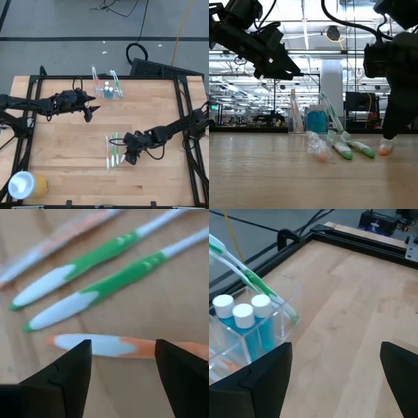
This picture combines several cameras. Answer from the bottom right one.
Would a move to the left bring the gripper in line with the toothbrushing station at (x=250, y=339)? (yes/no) Yes
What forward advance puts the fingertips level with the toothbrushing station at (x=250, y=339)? That'd be 10.5 centimetres.
